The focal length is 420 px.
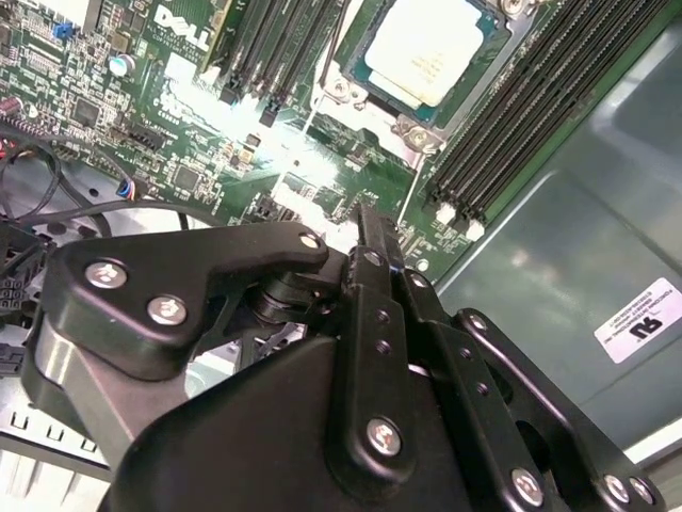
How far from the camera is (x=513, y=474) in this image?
6.7cm

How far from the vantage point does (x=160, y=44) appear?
20.1cm

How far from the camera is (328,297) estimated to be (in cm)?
11.5

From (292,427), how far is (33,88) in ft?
0.78

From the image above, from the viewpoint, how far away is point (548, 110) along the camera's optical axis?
21.0cm

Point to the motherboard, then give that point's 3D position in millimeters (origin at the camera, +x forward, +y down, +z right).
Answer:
[161,118], at (220, -71, -94)

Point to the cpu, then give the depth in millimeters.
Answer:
(426,48), 191 millimeters

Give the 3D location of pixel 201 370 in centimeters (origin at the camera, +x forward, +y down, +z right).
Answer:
(20.2, 5.6, -6.6)

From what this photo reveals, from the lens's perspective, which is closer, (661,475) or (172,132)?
(661,475)

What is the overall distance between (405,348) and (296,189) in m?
0.17

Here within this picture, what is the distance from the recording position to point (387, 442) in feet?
0.20

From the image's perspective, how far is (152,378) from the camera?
0.07m

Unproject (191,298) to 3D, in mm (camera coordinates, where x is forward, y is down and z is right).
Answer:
(74, 8, -26)

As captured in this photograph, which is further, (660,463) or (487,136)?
(487,136)

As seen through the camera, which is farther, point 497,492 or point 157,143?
point 157,143

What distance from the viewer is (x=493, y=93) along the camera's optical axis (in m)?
0.21

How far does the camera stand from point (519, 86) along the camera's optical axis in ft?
0.67

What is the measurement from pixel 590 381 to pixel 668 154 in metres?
0.10

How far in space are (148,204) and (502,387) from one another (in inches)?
8.19
